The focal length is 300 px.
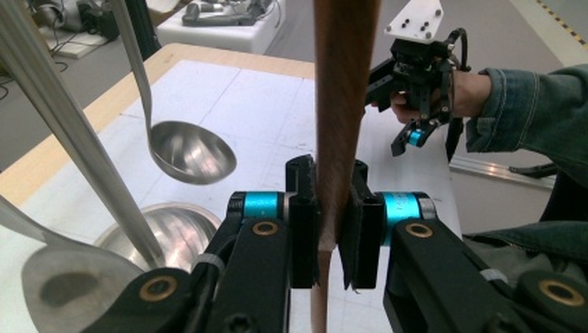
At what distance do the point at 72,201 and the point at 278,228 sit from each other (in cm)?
37.9

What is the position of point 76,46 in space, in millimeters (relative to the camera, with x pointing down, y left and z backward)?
(-734, 1333, -1831)

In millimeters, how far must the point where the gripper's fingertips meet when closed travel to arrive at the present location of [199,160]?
143

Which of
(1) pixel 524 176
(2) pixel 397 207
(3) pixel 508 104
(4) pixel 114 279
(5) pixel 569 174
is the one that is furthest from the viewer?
(1) pixel 524 176

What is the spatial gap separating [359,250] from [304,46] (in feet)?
6.822

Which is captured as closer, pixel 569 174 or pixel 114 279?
pixel 114 279

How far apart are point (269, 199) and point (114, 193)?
0.179 m

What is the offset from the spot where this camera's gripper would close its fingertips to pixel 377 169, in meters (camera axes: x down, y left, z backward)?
(-0.002, -0.104, -0.295)

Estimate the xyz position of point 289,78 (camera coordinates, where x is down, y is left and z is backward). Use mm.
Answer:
(-164, 10, -563)

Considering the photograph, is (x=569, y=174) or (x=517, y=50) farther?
(x=517, y=50)

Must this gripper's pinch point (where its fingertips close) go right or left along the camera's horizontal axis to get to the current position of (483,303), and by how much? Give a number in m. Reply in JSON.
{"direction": "right", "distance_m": 0.022}

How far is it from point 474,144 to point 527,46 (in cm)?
245.5

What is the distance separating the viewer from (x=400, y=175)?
0.403 meters

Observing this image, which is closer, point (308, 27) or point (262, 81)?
point (262, 81)

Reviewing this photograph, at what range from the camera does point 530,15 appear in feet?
8.703

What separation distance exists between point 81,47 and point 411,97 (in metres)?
2.153

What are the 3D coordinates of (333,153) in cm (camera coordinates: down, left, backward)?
(-0.3, -0.9, -7.0)

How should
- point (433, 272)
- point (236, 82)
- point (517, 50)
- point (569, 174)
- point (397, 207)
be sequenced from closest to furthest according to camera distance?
point (433, 272)
point (397, 207)
point (569, 174)
point (236, 82)
point (517, 50)

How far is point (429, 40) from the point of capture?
30.1 centimetres

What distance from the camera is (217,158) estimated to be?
24.0 cm

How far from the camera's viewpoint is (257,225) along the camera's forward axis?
0.236 feet

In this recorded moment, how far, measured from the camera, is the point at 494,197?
3.887 feet

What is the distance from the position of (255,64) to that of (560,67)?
2.332 metres

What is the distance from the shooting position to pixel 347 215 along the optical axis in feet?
0.282

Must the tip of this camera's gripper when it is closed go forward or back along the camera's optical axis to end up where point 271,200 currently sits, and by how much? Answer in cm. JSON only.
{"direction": "back", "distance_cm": 2.9}

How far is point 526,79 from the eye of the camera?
36.4cm

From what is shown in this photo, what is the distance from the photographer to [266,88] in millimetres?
535
